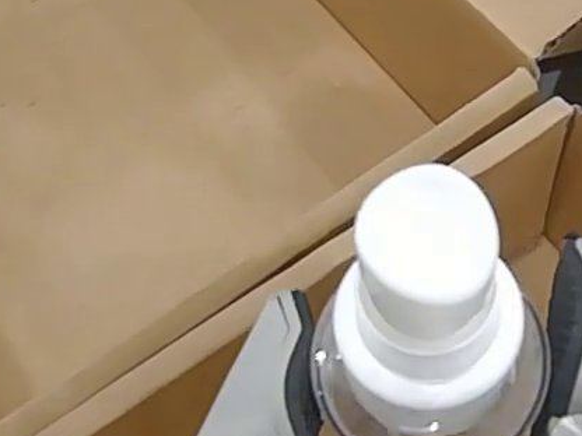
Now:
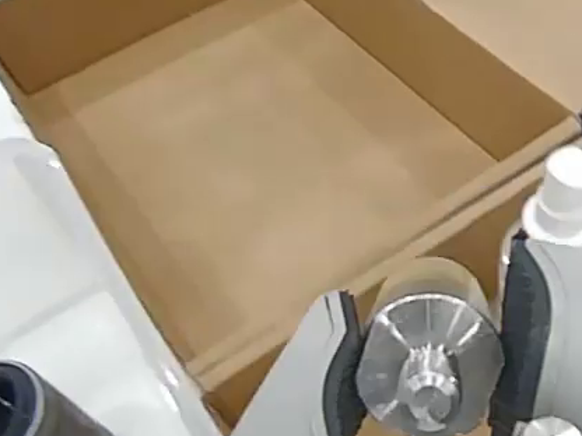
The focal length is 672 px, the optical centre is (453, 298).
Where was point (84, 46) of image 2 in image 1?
out of view
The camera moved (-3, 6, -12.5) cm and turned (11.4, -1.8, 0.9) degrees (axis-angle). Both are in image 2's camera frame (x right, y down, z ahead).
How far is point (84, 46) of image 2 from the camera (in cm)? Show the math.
Same point in image 1: out of view, so can't triangulate
Depth by eye ≈ 45.4 cm
